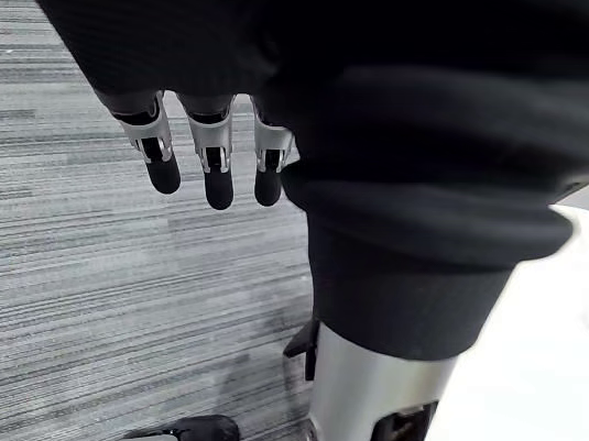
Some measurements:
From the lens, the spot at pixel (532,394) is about 0.335 m away.
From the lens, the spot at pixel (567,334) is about 0.392 m away.
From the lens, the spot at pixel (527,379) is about 0.342 m away.
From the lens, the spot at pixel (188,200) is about 0.740 m away.
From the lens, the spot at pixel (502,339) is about 0.356 m away.
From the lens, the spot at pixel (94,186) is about 0.686 m away.
